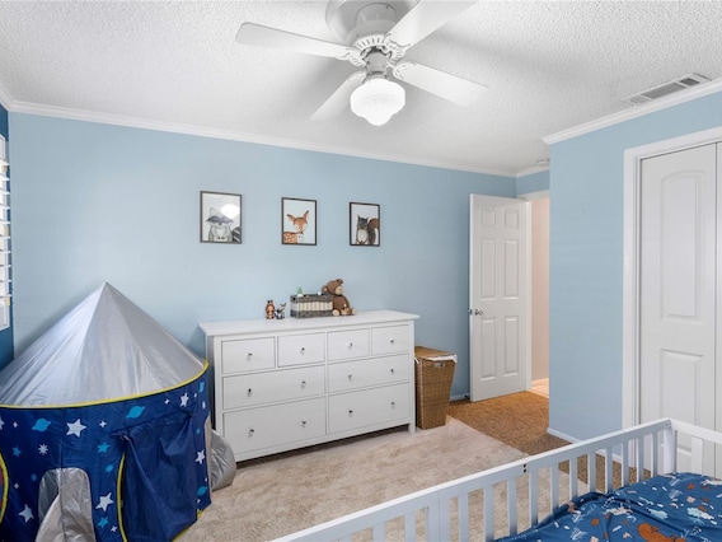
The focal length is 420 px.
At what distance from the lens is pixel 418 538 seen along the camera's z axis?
6.71 ft

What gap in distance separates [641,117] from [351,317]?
240cm

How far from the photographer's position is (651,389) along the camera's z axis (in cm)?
265

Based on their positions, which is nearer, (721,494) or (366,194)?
(721,494)

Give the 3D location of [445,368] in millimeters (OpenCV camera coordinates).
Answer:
(702, 803, 3472)

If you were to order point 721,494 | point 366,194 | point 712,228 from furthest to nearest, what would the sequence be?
point 366,194 > point 712,228 > point 721,494

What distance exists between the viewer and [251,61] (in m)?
2.07

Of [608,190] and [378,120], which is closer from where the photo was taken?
[378,120]

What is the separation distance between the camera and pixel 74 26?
179 cm

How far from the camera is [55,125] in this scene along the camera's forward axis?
273cm

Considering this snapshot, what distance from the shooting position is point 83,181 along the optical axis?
2805 millimetres

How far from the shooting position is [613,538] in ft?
3.91

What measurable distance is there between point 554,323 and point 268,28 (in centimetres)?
287

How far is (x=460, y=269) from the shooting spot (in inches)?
166

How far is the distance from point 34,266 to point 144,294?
0.62 meters

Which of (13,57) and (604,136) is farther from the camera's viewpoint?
(604,136)

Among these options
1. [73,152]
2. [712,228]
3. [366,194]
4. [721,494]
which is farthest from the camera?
[366,194]

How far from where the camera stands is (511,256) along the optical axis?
427 cm

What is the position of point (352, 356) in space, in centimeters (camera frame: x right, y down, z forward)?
(-6, 63, 313)

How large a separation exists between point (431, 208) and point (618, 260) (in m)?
1.72

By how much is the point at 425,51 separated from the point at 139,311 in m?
2.10

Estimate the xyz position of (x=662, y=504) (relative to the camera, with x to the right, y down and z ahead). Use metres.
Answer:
(0.99, 0.77, 1.35)

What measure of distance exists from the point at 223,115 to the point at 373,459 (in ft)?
8.26
